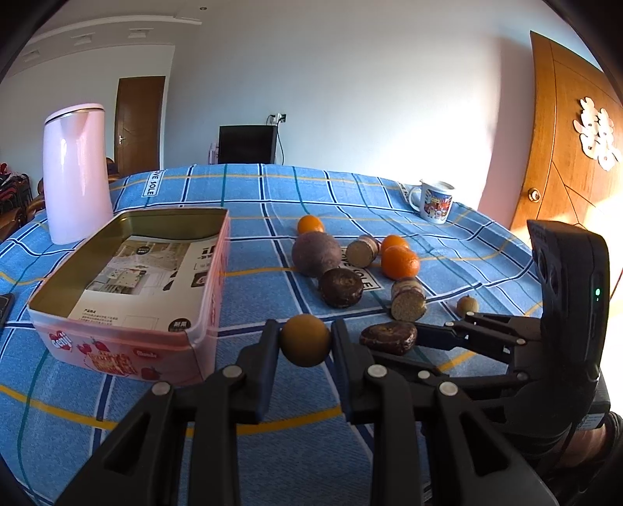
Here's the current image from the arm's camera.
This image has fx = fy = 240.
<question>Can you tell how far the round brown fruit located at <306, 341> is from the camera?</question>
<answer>Approx. 4.2 in.</answer>
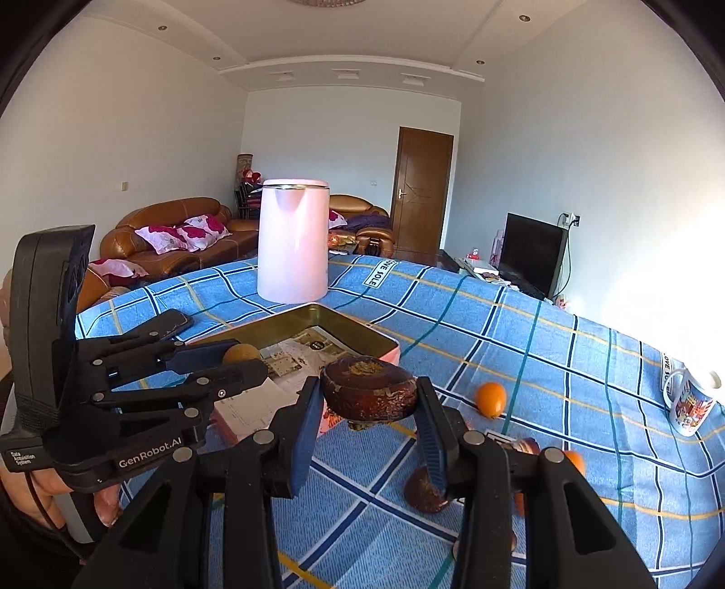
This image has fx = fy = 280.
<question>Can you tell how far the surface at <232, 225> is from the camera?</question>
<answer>Approx. 123.7 in.</answer>
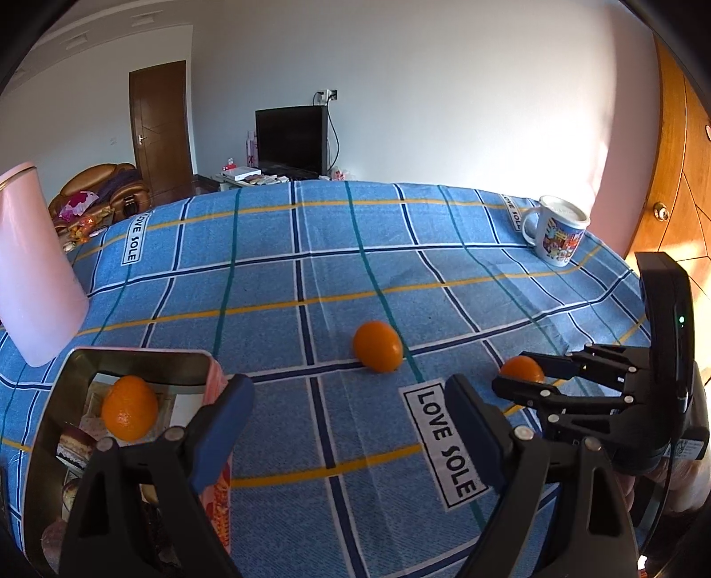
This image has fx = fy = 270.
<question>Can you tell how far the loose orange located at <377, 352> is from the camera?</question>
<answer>Approx. 7.5 in.</answer>
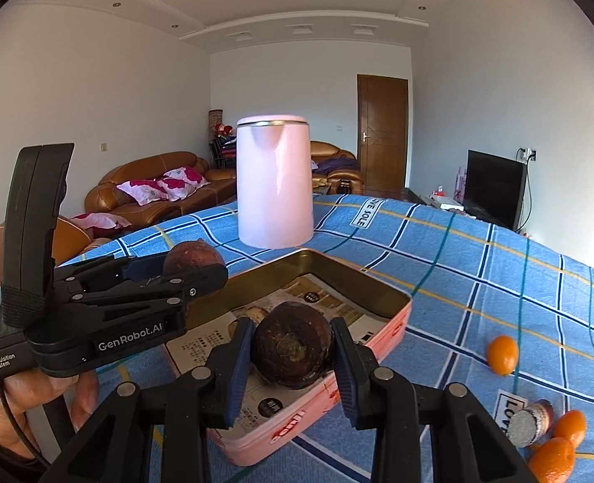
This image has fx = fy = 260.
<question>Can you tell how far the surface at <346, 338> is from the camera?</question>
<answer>Approx. 3.8 in.</answer>
